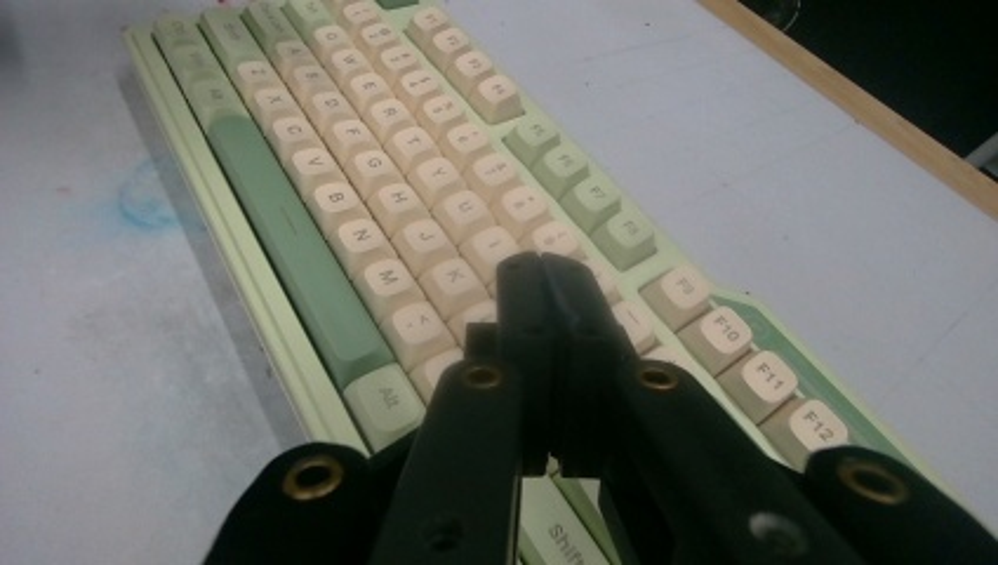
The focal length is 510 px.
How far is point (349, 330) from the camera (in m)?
0.150
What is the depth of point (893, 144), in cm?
35.6
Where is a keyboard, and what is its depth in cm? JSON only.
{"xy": [382, 170], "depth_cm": 18.7}
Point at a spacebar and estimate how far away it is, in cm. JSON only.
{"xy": [347, 342], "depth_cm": 14.8}
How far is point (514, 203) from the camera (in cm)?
18.5
